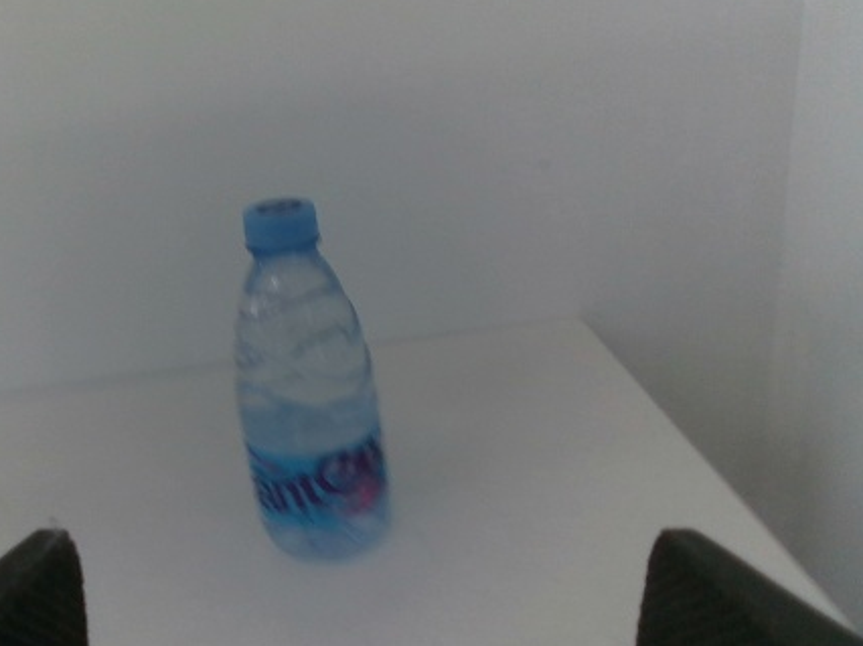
Input: What left-right shift would put the TCP in line with the blue cap? Tell me briefly.
Output: For the blue cap: 2.1 cm to the left.
Input: How far is it from the fingertips to the bottle? Tell me briefly.
Output: 27.8 cm in a straight line.
Input: Is the blue cap still farther away than 10 cm along the line the tool tip is pointing?
Output: yes
